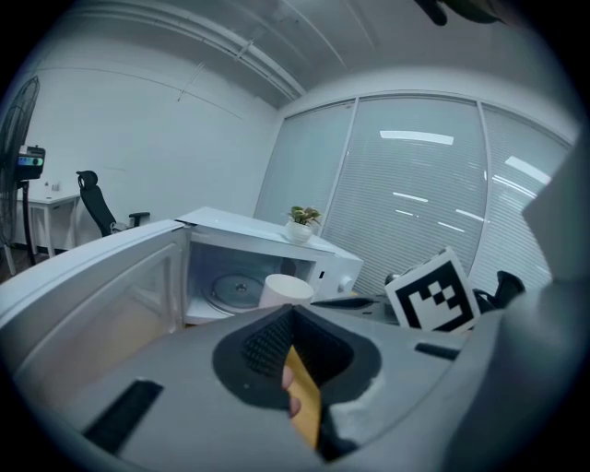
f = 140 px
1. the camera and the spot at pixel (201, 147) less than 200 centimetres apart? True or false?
true
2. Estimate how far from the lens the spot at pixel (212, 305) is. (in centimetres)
29.5 centimetres
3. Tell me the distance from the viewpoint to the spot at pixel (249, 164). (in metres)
1.740 metres
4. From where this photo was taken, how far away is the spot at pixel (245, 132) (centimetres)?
157.8 centimetres
